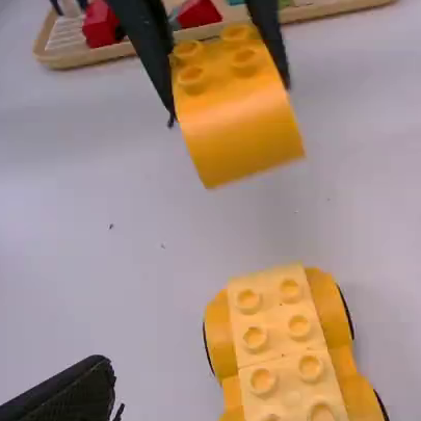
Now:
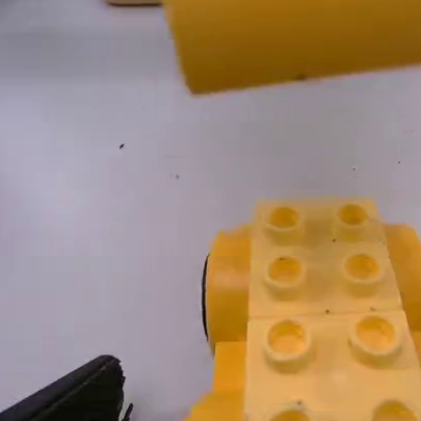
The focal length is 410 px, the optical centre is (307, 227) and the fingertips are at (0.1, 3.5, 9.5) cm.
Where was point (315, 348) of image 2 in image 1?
[277, 381]
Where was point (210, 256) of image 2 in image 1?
[205, 322]
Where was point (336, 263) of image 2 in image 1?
[283, 323]
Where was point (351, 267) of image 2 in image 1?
[292, 326]
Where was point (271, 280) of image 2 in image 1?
[246, 343]
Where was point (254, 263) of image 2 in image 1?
[234, 331]
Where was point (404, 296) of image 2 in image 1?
[328, 331]
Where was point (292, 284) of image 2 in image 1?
[259, 344]
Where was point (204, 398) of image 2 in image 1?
[222, 417]
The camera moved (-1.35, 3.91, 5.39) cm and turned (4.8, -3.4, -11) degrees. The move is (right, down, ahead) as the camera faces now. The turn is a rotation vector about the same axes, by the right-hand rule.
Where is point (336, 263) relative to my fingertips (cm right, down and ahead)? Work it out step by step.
Same point in image 1: (283, 323)
Lens distortion: small
Without the rotation = (283, 323) rotated by (-4.8, 3.4, 11) degrees = (285, 355)
Disparity in y = 355 - 263 = 92 px
Pixels from centre = 355 - 227 = 128 px
Depth = (focal length * move down - pixels from centre * move ahead) / disparity = (410 * 3.91 - 128 * 5.39) / 92 = (1603.1 - 689.92) / 92 = 913.18 / 92 = 9.9 cm
Right of the camera = (x - centre x) * depth / focal length = (336 - 307) * 9.9 / 410 = 0.7 cm
Down from the camera = (y - centre y) * depth / focal length = (263 - 227) * 9.9 / 410 = 0.9 cm
Offset = (right, down, depth) - fingertips = (0.7, 0.9, 9.9) - (0.1, 3.5, 9.5) = (0.6, -2.6, 0.4) cm
Between the fingers? no
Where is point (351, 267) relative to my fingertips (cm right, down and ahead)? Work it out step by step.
Same point in image 1: (292, 326)
Lens distortion: small
Without the rotation = (292, 326) rotated by (-4.8, 3.4, 11) degrees = (294, 360)
Disparity in y = 360 - 267 = 93 px
Pixels from centre = 360 - 227 = 133 px
Depth = (focal length * move down - pixels from centre * move ahead) / disparity = (410 * 3.91 - 133 * 5.39) / 93 = (1603.1 - 716.87) / 93 = 886.23 / 93 = 9.5 cm
Right of the camera = (x - centre x) * depth / focal length = (351 - 307) * 9.5 / 410 = 1.0 cm
Down from the camera = (y - centre y) * depth / focal length = (267 - 227) * 9.5 / 410 = 0.9 cm
Offset = (right, down, depth) - fingertips = (1.0, 0.9, 9.5) - (0.1, 3.5, 9.5) = (0.9, -2.6, 0.0) cm
Between the fingers? no
